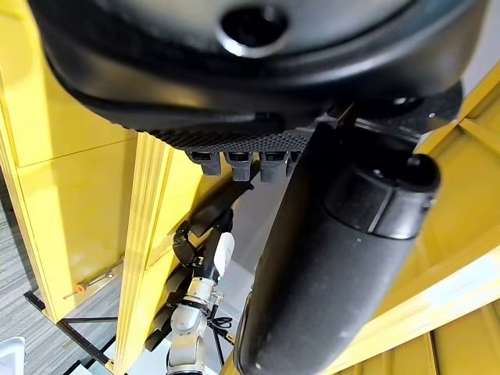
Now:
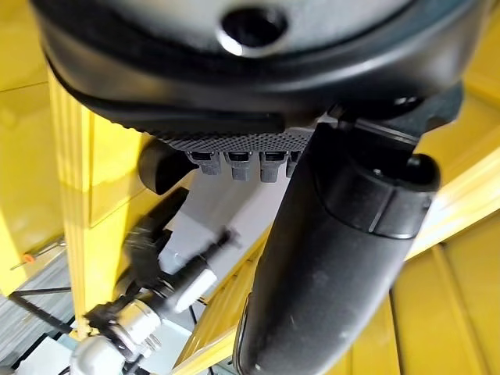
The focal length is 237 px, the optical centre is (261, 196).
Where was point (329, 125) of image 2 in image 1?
on the gripper
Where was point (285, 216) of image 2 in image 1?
on the gripper
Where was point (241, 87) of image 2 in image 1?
on the gripper
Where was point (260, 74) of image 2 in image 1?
on the gripper
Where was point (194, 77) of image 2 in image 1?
on the gripper
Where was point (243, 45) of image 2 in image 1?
on the gripper
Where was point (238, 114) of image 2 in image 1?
on the gripper
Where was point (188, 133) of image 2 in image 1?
on the gripper
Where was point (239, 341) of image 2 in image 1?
on the gripper
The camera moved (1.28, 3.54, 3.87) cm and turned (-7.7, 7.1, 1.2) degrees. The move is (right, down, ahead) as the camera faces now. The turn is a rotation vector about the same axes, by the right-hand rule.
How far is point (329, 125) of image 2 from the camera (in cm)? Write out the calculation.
Same point in image 1: it moves with the camera, so can't triangulate
Depth: about 6.5 cm
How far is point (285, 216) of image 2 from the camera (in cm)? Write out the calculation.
Same point in image 1: it moves with the camera, so can't triangulate
Depth: about 8.1 cm
